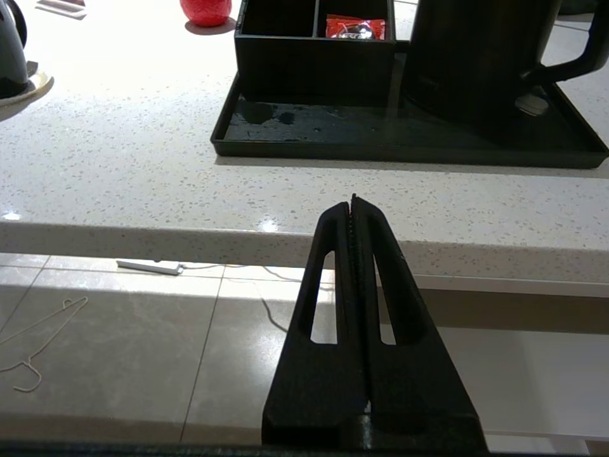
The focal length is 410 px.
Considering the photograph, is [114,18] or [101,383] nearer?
[114,18]

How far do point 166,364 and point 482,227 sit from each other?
96.4 cm

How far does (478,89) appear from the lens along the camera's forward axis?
378 millimetres

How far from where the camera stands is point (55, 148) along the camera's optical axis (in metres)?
0.368

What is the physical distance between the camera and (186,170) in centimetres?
34.5

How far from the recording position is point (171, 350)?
1.071 metres

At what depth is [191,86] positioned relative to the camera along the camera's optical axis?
43.8 cm

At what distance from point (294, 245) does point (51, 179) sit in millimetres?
210

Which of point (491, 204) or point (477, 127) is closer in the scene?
point (491, 204)

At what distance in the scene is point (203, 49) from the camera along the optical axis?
500 mm

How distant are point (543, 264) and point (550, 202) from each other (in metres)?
0.053

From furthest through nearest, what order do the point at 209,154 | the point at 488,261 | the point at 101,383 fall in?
the point at 101,383 → the point at 209,154 → the point at 488,261

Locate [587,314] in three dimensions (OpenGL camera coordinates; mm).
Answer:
(429, -130, -600)

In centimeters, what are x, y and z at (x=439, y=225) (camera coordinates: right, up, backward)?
(10.0, 0.3, -29.7)

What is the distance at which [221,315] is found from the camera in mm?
1164

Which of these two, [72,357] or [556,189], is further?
[72,357]

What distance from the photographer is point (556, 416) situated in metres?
0.505

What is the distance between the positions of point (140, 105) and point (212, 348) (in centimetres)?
82.0

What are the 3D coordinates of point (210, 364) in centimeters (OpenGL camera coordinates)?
(-24.5, -35.5, -106.6)

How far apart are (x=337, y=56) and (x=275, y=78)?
0.222 feet

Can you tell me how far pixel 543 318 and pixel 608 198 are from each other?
343 mm

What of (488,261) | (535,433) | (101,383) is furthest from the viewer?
(101,383)

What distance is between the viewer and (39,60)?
0.483 meters
